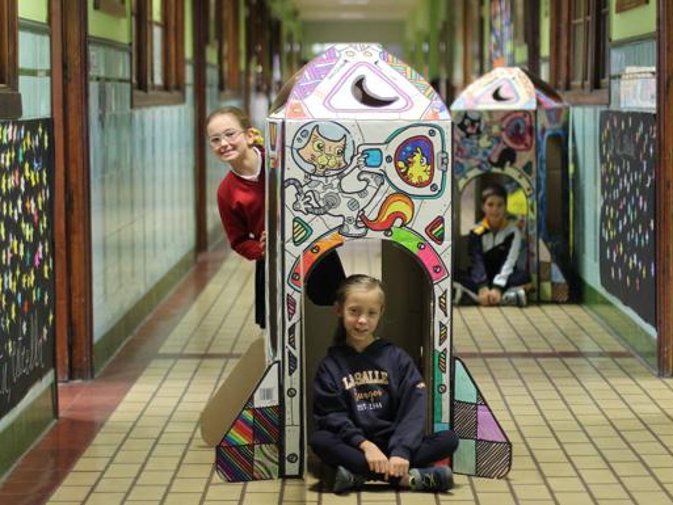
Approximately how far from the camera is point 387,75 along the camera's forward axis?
17.5 feet

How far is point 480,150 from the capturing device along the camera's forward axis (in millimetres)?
10465

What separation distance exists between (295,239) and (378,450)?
0.77 metres

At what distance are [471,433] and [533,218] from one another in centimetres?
508

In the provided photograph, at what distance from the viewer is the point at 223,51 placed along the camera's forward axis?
15899 mm

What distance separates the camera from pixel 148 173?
1010 centimetres

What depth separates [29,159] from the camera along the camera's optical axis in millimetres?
5891

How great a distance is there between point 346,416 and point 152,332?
3.91 meters

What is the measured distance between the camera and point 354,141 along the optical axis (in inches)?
202

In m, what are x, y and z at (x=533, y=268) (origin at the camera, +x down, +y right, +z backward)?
(0.11, 1.33, -10.25)

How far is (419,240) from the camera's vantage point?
518 centimetres

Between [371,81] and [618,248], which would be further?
[618,248]

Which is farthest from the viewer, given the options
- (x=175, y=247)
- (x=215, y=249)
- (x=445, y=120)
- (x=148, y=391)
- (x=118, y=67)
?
(x=215, y=249)

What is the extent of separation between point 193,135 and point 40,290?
23.5 ft

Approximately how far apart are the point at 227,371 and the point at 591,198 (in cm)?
342

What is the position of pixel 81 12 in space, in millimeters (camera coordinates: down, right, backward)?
(-1130, -1198, -7188)

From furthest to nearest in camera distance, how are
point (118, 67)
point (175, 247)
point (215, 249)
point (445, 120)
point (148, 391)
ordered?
point (215, 249), point (175, 247), point (118, 67), point (148, 391), point (445, 120)

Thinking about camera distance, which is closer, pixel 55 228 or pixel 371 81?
pixel 371 81

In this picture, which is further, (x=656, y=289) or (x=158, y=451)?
(x=656, y=289)

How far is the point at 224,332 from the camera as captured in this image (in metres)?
8.89

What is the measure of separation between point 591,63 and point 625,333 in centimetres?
228

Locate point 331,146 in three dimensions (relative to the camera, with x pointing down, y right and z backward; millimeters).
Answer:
(-358, -18, -5126)

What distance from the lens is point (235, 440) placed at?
538 centimetres
